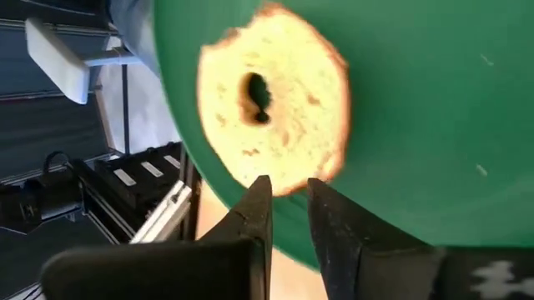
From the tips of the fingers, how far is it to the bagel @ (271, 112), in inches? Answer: 1.9 inches.
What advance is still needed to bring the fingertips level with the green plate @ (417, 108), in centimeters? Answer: 3.1 centimeters.
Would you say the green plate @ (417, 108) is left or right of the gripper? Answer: Right.
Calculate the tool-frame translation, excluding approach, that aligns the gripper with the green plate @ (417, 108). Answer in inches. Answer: Right 2.4 inches / up 1.1 inches.
